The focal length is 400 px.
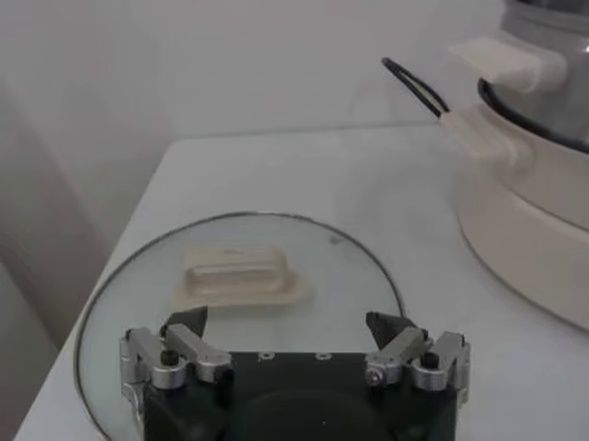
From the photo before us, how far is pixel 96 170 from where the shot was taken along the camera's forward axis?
0.646 metres

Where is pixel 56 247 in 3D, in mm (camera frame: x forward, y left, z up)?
(734, 463, -52)

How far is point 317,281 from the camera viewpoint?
379mm

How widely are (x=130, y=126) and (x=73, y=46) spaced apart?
0.435 feet

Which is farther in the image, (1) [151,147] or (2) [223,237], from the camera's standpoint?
(1) [151,147]

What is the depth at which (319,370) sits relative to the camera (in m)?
0.151

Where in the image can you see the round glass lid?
(242, 276)

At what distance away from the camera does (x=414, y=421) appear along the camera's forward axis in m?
0.128

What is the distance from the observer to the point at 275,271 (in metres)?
0.325

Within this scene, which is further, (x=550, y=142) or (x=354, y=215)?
(x=354, y=215)

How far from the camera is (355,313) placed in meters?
0.350

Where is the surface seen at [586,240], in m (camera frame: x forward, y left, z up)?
(0.298, -0.210, -0.014)

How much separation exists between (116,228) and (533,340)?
658 millimetres

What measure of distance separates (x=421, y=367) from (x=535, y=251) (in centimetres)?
23.2

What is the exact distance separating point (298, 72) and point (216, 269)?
373 mm

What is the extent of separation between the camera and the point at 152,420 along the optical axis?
133 mm

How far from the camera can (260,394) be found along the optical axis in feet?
0.439

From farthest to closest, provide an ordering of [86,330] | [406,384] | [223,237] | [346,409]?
[223,237] → [86,330] → [406,384] → [346,409]
